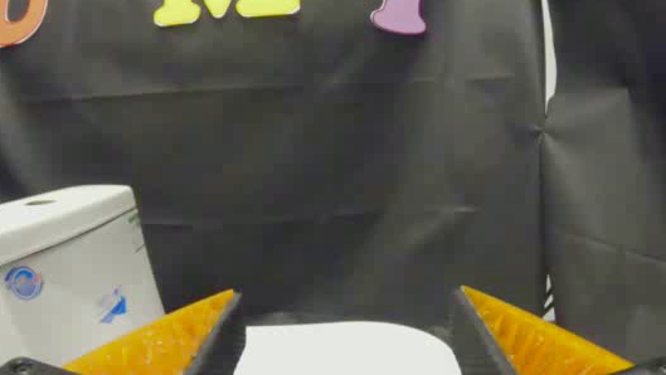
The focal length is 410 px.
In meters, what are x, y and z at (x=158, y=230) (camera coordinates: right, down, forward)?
(-0.522, 0.161, 1.133)

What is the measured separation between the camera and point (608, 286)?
663 mm

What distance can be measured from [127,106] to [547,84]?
1131mm

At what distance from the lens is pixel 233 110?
1046 mm

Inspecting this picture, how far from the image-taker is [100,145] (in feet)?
3.401

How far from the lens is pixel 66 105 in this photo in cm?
98.6

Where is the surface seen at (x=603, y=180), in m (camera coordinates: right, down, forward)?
(0.547, 0.002, 0.693)

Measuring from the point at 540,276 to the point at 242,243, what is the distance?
0.883 m

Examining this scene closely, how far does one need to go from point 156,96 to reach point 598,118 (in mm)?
1090

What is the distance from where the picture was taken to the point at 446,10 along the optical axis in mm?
970

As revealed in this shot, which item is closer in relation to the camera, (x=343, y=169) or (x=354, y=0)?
(x=354, y=0)

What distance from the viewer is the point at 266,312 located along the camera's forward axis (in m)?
1.241

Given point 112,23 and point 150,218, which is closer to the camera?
point 112,23

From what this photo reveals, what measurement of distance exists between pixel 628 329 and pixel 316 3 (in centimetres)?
113.8

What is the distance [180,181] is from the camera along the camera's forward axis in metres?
1.097

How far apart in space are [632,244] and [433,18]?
816mm

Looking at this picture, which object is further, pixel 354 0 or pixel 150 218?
pixel 150 218

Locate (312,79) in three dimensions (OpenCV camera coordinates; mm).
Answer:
(-55, -322, 1032)

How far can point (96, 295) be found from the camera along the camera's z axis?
48.9 centimetres

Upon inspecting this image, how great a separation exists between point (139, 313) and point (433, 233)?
844 mm

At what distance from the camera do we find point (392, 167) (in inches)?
44.61
